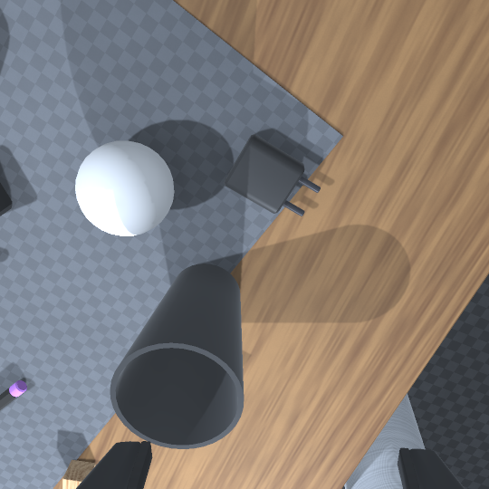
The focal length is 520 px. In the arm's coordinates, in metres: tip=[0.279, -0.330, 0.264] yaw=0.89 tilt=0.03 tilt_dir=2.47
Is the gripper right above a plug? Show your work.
Plug: at (267, 176)
Spot straight below the gripper: (280, 187)
Error right in the image: about -0.008 m
Error up in the image: about 0.007 m
Image right, in the arm's axes = (cos(yaw), sin(yaw)) = (cos(0.89), sin(0.89)) = (0.629, 0.777)
Image up, in the arm's axes = (-sin(yaw), cos(yaw)) = (-0.777, 0.629)
Move = error right * image right + error up * image up = -0.008 * (0.629, 0.777) + 0.007 * (-0.777, 0.629) = (-0.010, -0.002) m
Goal = tip + move = (0.279, -0.330) + (-0.010, -0.002) = (0.269, -0.332) m
Distance to move = sqrt((-0.010)^2 + (-0.002)^2) = 0.010 m
Lined up (within 0.02 m)? 0.010 < 0.02, so yes
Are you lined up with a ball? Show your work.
Ball: at (124, 188)
Spot straight below the gripper: (280, 187)
Error right in the image: about -0.087 m
Error up in the image: about 0.008 m
Image right, in the arm's axes = (cos(yaw), sin(yaw)) = (cos(0.89), sin(0.89)) = (0.629, 0.777)
Image up, in the arm's axes = (-sin(yaw), cos(yaw)) = (-0.777, 0.629)
Move = error right * image right + error up * image up = -0.087 * (0.629, 0.777) + 0.008 * (-0.777, 0.629) = (-0.061, -0.063) m
Goal = tip + move = (0.279, -0.330) + (-0.061, -0.063) = (0.218, -0.393) m
Distance to move = sqrt((-0.061)^2 + (-0.063)^2) = 0.088 m
Lined up (within 0.02 m)? 0.088 >= 0.02, so no
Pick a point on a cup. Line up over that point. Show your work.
Cup: at (183, 379)
Spot straight below the gripper: (280, 187)
Error right in the image: about -0.059 m
Error up in the image: about -0.115 m
Image right, in the arm's axes = (cos(yaw), sin(yaw)) = (cos(0.89), sin(0.89)) = (0.629, 0.777)
Image up, in the arm's axes = (-sin(yaw), cos(yaw)) = (-0.777, 0.629)
Move = error right * image right + error up * image up = -0.059 * (0.629, 0.777) + (-0.115) * (-0.777, 0.629) = (0.052, -0.118) m
Goal = tip + move = (0.279, -0.330) + (0.052, -0.118) = (0.331, -0.448) m
Distance to move = sqrt(0.052^2 + (-0.118)^2) = 0.129 m
Lined up to begin with (within 0.02 m)? 0.129 >= 0.02, so no
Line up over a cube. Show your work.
Cube: at (76, 474)
Spot straight below the gripper: (280, 187)
Error right in the image: about -0.164 m
Error up in the image: about -0.256 m
Image right, in the arm's axes = (cos(yaw), sin(yaw)) = (cos(0.89), sin(0.89)) = (0.629, 0.777)
Image up, in the arm's axes = (-sin(yaw), cos(yaw)) = (-0.777, 0.629)
Move = error right * image right + error up * image up = -0.164 * (0.629, 0.777) + (-0.256) * (-0.777, 0.629) = (0.096, -0.288) m
Goal = tip + move = (0.279, -0.330) + (0.096, -0.288) = (0.375, -0.618) m
Distance to move = sqrt(0.096^2 + (-0.288)^2) = 0.304 m
Lined up to begin with (within 0.02 m)? 0.304 >= 0.02, so no
